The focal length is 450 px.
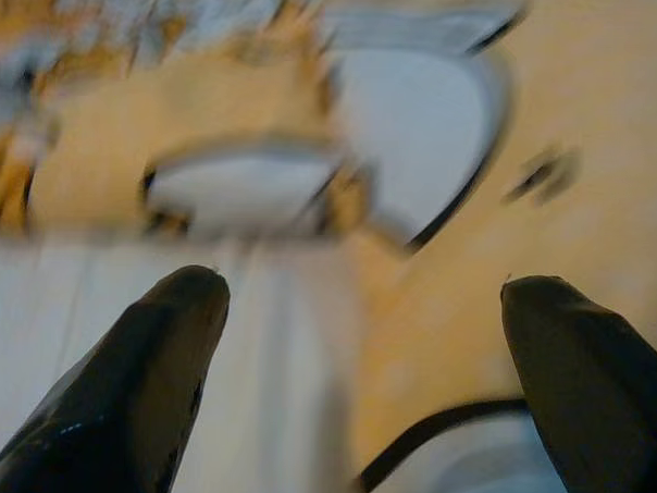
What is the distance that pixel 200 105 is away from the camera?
226 millimetres

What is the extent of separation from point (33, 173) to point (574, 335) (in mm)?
255

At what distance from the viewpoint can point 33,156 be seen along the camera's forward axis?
23.4cm

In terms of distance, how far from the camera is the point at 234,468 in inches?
5.84

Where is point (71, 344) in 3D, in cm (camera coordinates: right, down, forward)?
(-11.1, 4.2, 19.0)

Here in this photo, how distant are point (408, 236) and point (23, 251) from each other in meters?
0.205

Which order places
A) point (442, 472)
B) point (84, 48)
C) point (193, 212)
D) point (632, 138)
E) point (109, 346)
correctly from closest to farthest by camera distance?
point (109, 346)
point (442, 472)
point (632, 138)
point (193, 212)
point (84, 48)

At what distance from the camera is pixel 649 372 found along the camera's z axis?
63 millimetres

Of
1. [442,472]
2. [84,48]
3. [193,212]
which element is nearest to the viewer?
[442,472]

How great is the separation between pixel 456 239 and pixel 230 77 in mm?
163

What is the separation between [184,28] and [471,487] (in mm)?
413

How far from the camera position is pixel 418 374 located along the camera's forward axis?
5.04 inches

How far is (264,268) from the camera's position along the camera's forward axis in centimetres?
20.1

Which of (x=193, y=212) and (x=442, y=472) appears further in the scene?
(x=193, y=212)

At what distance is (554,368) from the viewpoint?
0.080 meters

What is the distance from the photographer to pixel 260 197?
192 millimetres

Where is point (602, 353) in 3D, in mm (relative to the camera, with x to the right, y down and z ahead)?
(43, 17, 68)

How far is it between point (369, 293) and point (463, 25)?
127 mm

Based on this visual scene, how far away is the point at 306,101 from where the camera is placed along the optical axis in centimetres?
20.3

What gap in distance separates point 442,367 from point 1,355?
18.7 centimetres

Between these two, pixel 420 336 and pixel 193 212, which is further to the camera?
pixel 193 212

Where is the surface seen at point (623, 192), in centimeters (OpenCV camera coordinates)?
(9.0, -1.7, 13.4)

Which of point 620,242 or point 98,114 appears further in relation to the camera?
point 98,114
